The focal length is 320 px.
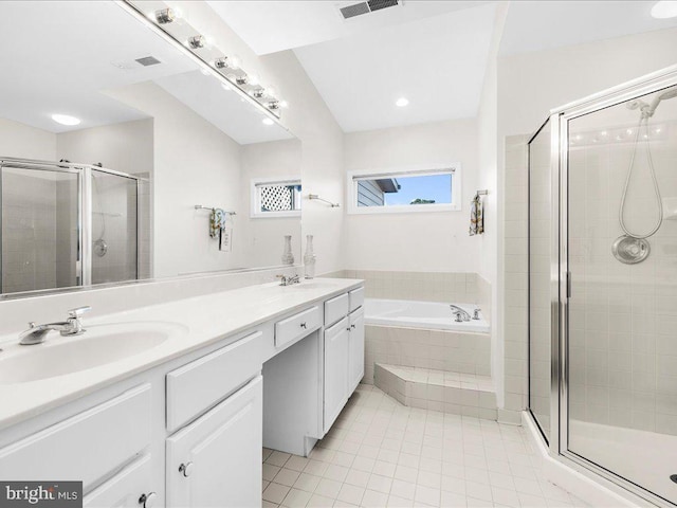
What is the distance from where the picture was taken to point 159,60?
1.37 meters

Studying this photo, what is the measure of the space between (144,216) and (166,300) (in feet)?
1.21

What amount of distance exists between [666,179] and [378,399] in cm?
222

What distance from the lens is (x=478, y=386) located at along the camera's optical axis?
2.24 m

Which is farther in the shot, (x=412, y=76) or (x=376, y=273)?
(x=376, y=273)

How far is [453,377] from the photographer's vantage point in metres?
2.40

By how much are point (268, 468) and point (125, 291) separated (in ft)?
3.74

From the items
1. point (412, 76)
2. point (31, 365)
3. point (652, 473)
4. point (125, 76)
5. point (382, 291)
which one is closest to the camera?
point (31, 365)

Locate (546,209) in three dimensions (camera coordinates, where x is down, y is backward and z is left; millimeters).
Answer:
(-267, -1873, -1236)

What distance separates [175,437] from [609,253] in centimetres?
225

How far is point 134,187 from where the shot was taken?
1.25 metres

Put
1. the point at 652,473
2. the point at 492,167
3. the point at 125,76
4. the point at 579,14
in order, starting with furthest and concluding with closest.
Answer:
the point at 492,167 > the point at 579,14 > the point at 652,473 > the point at 125,76

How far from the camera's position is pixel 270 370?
1776 mm

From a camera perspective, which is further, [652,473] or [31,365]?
[652,473]

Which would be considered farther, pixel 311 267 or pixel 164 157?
pixel 311 267

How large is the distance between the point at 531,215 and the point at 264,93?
189 centimetres

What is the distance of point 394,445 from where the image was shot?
6.03 feet

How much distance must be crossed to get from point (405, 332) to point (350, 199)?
1817mm

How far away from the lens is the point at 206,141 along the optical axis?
1.67 meters

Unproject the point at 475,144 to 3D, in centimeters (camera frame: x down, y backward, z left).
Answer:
(-118, -339, -148)

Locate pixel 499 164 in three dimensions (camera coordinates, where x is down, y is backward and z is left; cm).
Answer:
(-61, -213, -109)

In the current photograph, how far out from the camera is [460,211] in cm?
344

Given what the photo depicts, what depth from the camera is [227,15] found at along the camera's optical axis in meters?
1.69
